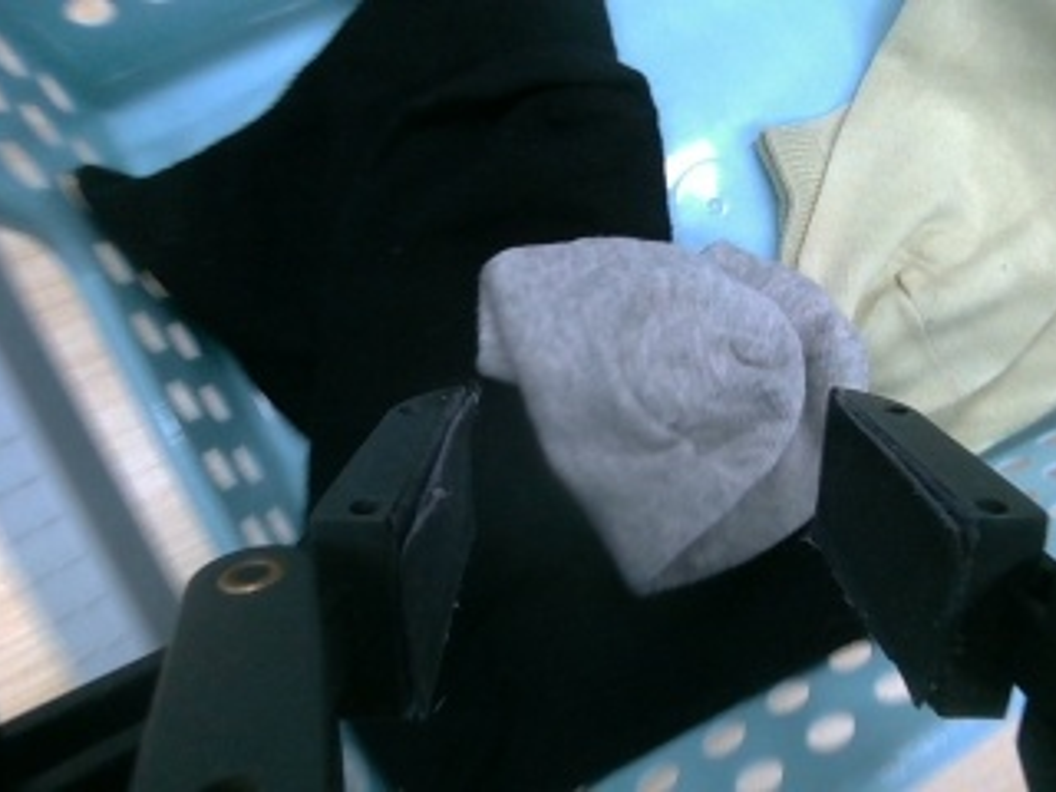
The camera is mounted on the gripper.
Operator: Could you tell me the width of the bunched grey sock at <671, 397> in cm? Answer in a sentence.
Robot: I'd say 7.8 cm.
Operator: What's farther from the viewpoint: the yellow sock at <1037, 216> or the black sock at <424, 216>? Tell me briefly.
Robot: Farther: the yellow sock
